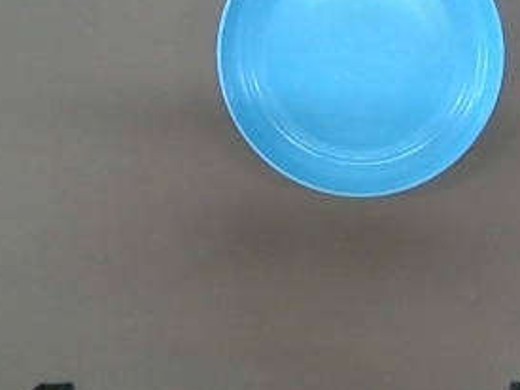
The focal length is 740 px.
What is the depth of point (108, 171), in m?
0.550
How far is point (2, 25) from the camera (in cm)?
52.8
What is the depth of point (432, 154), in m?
0.525
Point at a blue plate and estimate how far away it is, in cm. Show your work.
Location: (362, 29)
Opposite edges: (218, 53), (503, 53)
Apparent size = 503 - 218 = 285 px
Real size ≈ 19.6 cm
Depth = focal length * real size / apparent size = 740 * 19.6 / 285 = 50.9 cm
